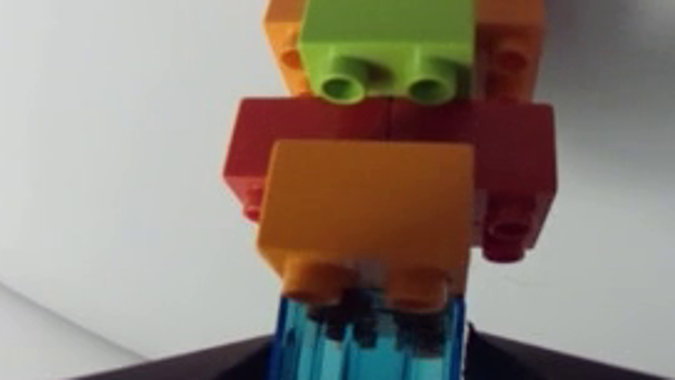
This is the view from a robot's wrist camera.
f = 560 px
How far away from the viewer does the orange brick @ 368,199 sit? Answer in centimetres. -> 7.4 cm
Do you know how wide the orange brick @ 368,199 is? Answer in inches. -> 0.8 in
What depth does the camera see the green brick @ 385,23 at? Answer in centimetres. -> 8.1 cm
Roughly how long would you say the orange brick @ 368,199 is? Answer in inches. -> 1.1 in
